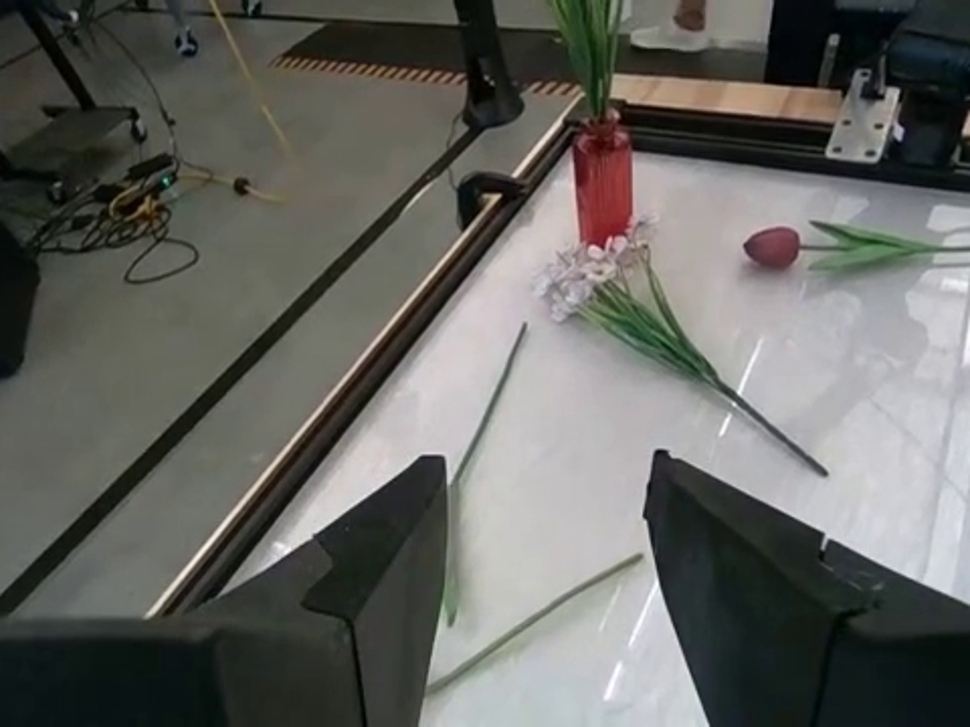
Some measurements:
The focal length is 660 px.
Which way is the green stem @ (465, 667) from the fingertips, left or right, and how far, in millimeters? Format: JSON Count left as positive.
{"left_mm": 26}
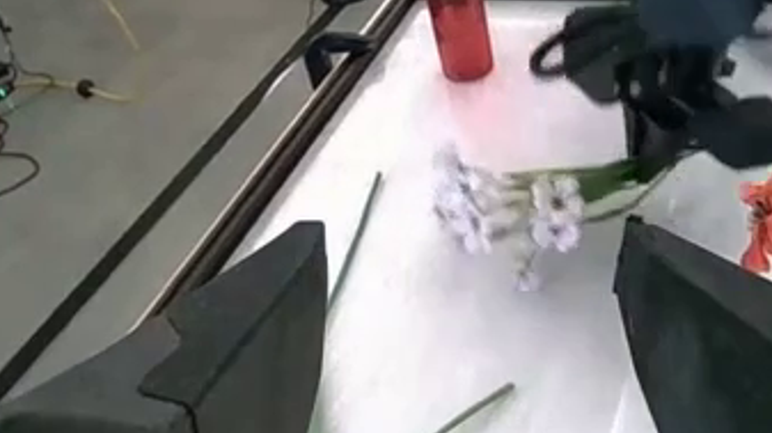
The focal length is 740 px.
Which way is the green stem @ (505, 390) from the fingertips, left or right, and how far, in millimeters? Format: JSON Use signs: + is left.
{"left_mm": -50}
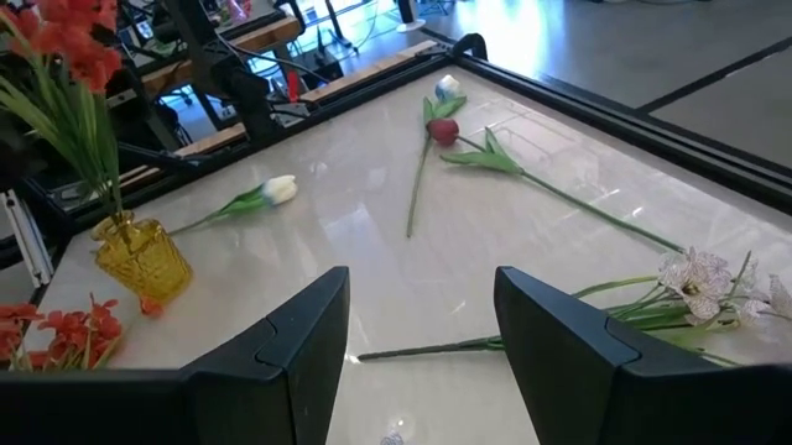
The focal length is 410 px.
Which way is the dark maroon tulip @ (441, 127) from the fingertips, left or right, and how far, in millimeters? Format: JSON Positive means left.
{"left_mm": -44}
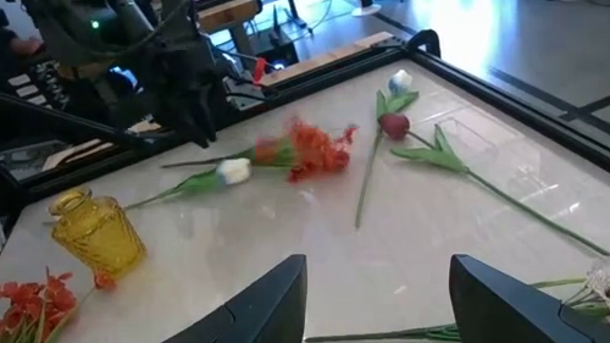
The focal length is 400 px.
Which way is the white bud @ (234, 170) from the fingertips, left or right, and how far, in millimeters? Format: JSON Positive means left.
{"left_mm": 154}
